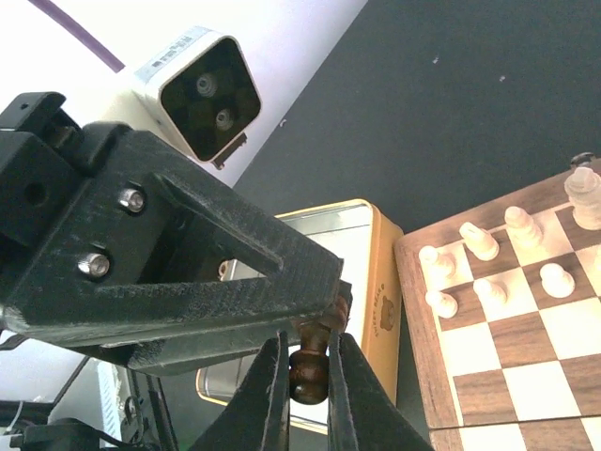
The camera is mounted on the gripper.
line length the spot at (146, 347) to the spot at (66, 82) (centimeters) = 47.2
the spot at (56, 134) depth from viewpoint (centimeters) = 11.1
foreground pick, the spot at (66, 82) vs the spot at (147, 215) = spot at (147, 215)
